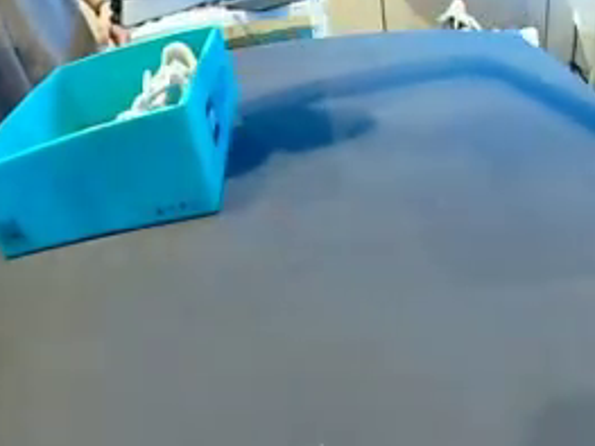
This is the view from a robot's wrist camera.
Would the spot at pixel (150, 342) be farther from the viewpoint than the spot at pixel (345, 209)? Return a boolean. false
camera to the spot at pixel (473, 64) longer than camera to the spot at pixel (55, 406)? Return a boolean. true
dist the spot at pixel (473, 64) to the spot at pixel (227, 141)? ~20.1 inches
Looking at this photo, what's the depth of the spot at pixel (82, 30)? ~39.3 inches
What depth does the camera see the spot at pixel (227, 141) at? ~25.5 inches
